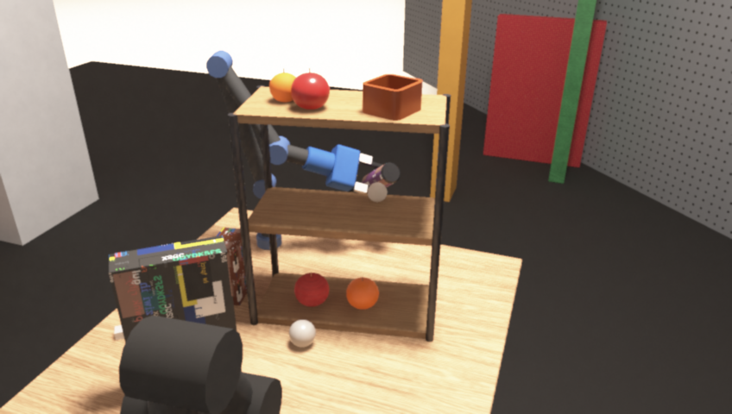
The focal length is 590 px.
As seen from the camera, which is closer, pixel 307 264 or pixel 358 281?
pixel 358 281

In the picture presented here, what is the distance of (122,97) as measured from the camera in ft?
18.394

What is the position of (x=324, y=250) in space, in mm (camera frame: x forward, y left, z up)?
(1604, 113, -118)

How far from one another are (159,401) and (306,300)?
671 millimetres

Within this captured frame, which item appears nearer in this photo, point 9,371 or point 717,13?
point 9,371

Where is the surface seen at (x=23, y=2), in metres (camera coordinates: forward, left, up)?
(3.014, 1.736, 1.040)

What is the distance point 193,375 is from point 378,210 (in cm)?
69.2

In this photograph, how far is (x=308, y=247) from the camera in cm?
161.5

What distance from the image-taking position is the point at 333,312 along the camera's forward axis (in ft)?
4.399

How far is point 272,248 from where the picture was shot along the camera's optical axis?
4.726 feet

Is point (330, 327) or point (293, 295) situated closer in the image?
point (330, 327)

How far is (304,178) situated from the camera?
4.038 metres

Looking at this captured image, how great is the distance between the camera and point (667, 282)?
297.4 cm

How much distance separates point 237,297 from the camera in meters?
1.376

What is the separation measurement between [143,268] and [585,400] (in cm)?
187.5

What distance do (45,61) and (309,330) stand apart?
2.737m

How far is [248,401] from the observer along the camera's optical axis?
2.625ft

